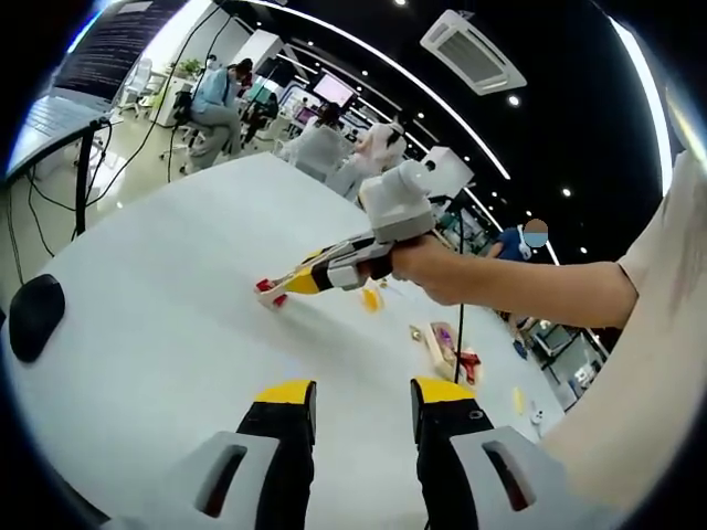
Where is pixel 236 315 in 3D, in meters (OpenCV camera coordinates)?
(-0.148, 0.053, 0.252)

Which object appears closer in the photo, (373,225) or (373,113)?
(373,225)

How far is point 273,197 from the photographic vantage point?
58.1 centimetres

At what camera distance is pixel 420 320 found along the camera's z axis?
578 mm

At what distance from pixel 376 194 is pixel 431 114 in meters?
5.494

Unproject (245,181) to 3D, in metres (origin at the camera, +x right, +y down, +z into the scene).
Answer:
(-0.305, -0.242, 0.543)

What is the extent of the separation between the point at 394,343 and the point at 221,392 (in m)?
0.322

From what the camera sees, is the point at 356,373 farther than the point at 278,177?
No

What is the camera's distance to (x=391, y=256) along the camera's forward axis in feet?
0.767

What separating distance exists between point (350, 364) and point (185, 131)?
147.25 inches

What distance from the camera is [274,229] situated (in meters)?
0.463

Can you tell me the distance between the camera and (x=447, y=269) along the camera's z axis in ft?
0.737

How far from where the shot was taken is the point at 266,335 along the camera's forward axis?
26.1cm

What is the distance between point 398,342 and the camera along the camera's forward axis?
17.14 inches

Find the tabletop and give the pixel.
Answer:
(144, 331)

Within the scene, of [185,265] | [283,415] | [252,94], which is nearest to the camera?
[283,415]

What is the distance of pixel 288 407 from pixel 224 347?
0.178m

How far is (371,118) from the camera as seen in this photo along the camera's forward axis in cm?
508.3
